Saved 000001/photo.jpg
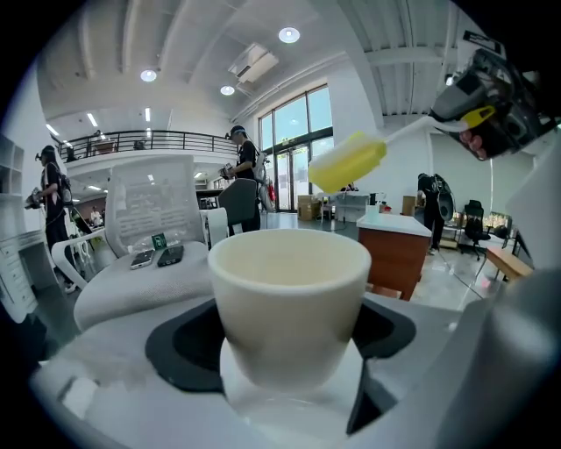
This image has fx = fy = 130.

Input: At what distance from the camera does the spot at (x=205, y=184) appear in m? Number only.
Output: 6.56
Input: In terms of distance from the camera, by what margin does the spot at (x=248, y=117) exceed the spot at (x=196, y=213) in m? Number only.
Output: 4.06
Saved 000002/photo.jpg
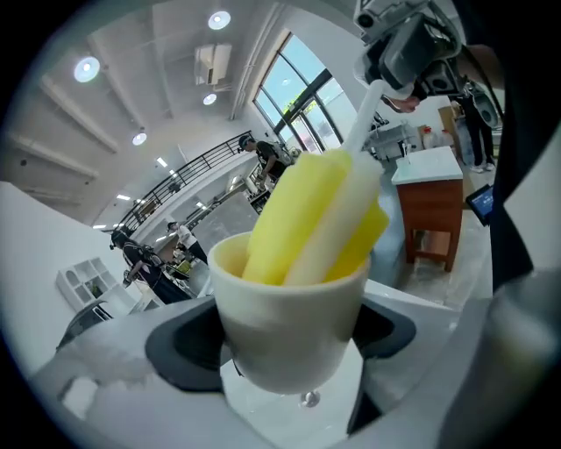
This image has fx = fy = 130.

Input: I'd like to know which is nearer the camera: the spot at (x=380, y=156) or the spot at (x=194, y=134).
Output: spot at (x=380, y=156)
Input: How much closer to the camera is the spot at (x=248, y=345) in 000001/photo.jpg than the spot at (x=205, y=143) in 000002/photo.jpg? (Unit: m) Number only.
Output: 4.42
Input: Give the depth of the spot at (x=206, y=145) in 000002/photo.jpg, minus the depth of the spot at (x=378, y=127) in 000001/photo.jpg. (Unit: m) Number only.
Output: 2.32
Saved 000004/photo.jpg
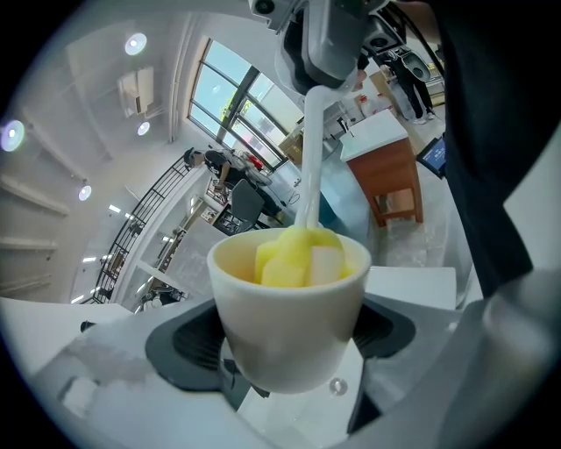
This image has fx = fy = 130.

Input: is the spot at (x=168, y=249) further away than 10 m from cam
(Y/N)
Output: N.
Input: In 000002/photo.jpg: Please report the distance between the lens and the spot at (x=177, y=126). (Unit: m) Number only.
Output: 3.59
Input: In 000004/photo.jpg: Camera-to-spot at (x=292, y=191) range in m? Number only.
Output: 2.35
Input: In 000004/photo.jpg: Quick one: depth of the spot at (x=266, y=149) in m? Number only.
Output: 4.24
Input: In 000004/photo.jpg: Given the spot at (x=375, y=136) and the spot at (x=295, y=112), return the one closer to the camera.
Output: spot at (x=375, y=136)
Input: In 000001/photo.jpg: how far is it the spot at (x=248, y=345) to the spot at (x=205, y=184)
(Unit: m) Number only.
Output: 8.28
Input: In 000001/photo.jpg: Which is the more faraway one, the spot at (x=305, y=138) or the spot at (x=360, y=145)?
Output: spot at (x=305, y=138)
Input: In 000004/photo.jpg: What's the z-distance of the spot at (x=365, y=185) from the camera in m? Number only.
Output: 0.82
